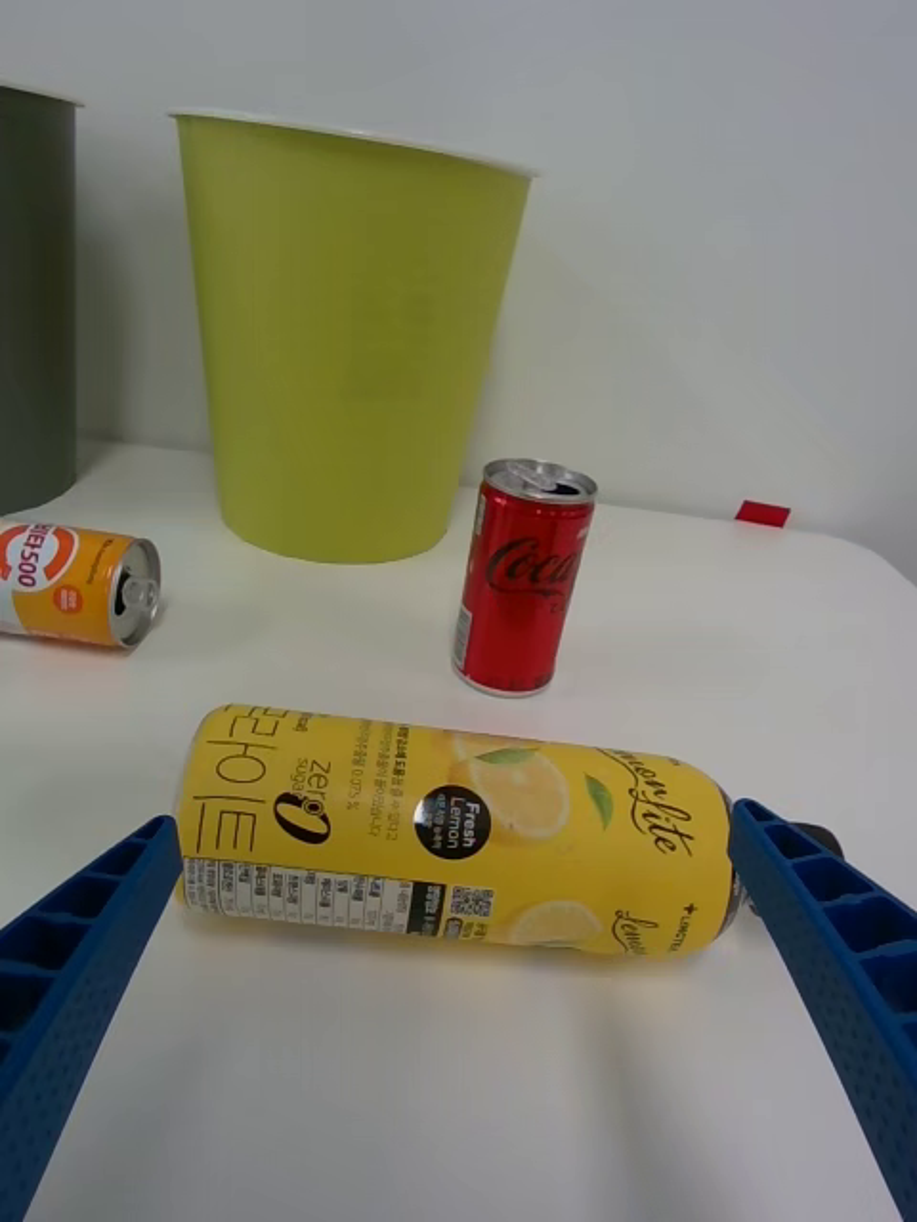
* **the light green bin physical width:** 169 mm
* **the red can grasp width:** 50 mm
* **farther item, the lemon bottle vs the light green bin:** the light green bin
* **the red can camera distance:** 328 mm
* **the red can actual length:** 111 mm
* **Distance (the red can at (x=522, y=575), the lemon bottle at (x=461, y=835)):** 145 mm
